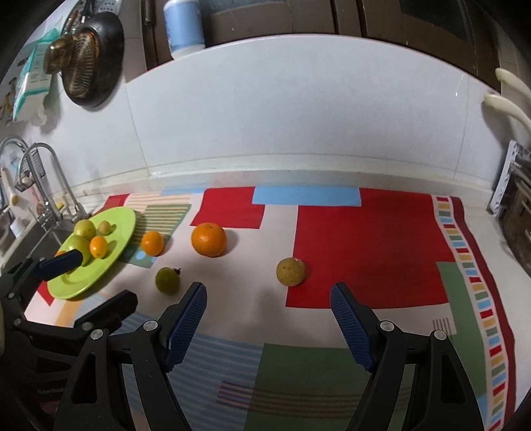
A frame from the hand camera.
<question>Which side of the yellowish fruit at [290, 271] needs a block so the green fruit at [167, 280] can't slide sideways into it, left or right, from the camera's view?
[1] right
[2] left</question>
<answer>2</answer>
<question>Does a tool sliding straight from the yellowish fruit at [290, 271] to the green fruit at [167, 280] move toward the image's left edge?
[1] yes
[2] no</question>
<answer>1</answer>
